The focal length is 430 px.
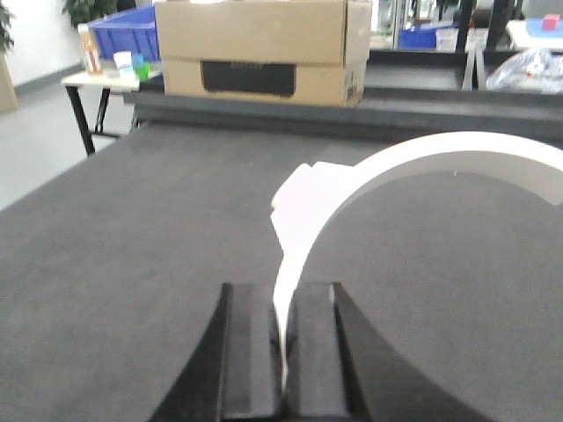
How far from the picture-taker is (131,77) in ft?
5.51

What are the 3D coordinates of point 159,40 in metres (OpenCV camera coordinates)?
(-0.295, -0.381, 1.060)

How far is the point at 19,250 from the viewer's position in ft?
2.26

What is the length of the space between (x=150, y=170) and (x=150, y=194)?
10.8 centimetres

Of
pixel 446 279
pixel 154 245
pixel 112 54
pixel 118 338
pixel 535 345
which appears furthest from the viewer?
pixel 112 54

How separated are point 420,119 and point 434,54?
94.2 centimetres

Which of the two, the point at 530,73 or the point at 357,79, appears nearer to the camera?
the point at 357,79

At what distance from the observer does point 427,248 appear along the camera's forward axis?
0.64 m

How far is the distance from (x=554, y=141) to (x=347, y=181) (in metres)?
0.90

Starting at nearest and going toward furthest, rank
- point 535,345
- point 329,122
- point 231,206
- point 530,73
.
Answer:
point 535,345, point 231,206, point 329,122, point 530,73

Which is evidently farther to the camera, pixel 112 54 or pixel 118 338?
pixel 112 54

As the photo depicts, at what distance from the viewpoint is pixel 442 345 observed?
1.605 ft

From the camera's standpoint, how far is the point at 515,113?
1.06m

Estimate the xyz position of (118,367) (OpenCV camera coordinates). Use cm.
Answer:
(-18.1, 19.0, 48.6)

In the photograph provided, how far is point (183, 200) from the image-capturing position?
2.604 ft

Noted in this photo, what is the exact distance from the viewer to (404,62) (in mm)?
1816

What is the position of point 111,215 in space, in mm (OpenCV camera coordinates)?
(-298, 33, 766)

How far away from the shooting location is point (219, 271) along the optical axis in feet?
2.04

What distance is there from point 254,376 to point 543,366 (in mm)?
491

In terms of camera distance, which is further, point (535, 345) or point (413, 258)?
point (413, 258)

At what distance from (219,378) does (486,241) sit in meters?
0.65

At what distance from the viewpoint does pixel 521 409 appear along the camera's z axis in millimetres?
419

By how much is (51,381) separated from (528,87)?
4.942 feet
